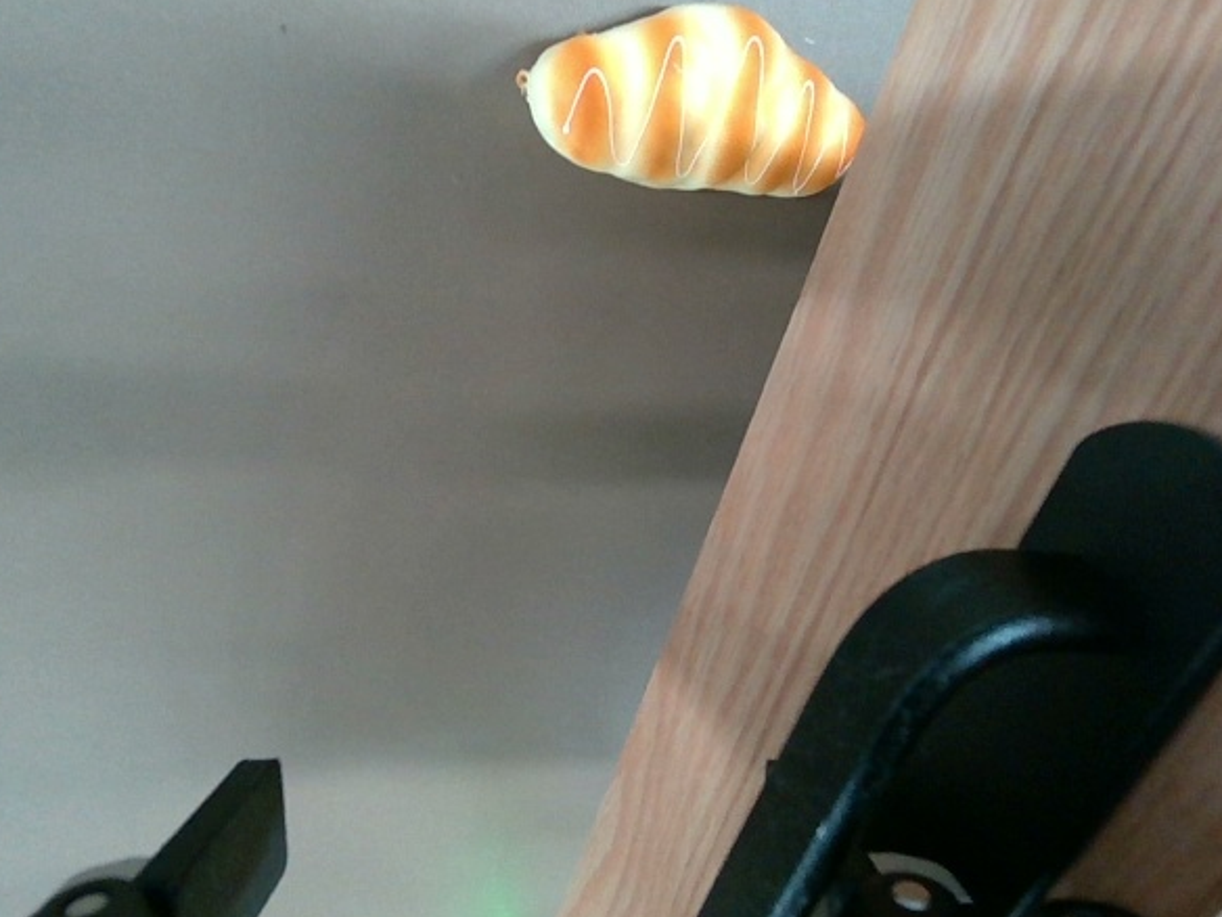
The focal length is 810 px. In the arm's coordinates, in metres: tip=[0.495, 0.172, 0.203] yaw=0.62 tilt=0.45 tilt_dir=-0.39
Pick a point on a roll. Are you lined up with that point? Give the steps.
Roll: at (699, 101)
Going straight down, the gripper lands at: (420, 350)
Gap right in the image ≈ 0.101 m
Gap up in the image ≈ 0.094 m
Image right, in the arm's axes = (cos(yaw), sin(yaw)) = (cos(0.62), sin(0.62)) = (0.814, 0.581)
Image up, in the arm's axes = (-sin(yaw), cos(yaw)) = (-0.581, 0.814)
Move = gap right · image right + gap up · image up = 0.101 · (0.814, 0.581) + 0.094 · (-0.581, 0.814) = (0.028, 0.135) m
New position = tip + move = (0.495, 0.172) + (0.028, 0.135) = (0.523, 0.307) m
Length of the move = √(0.028² + 0.135²) = 0.138 m
Lined up (within 0.02 m)? 0.138 ≥ 0.02, so no
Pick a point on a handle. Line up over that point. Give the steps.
Handle: at (990, 650)
Going straight down, the gripper lands at: (420, 350)
Gap right in the image ≈ 0.049 m
Gap up in the image ≈ 0.061 m, after correcting for the viewing angle (in raw pixels, the point is below the landing spot)
Image right, in the arm's axes = (cos(yaw), sin(yaw)) = (cos(0.62), sin(0.62)) = (0.814, 0.581)
Image up, in the arm's axes = (-sin(yaw), cos(yaw)) = (-0.581, 0.814)
Move = gap right · image right + gap up · image up = 0.049 · (0.814, 0.581) + 0.061 · (-0.581, 0.814) = (0.004, 0.078) m
New position = tip + move = (0.495, 0.172) + (0.004, 0.078) = (0.499, 0.250) m
Length of the move = √(0.004² + 0.078²) = 0.078 m
Lined up before moving (within 0.02 m)? 0.078 ≥ 0.02, so no
